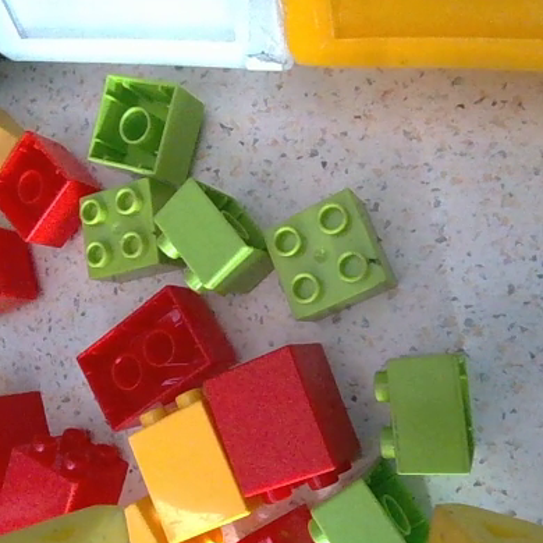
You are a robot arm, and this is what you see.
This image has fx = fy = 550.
**The yellow bin at column 492, row 45 would fall on which page of a book spread, left or right, if the image is printed as-is?
(A) left
(B) right**
(B) right

**If air were blown at the green brick at column 372, row 539 from the outside inward toward the photo's middle, which way would the green brick at column 372, row 539 be pushed, right or left?
(A) left
(B) right**
(A) left

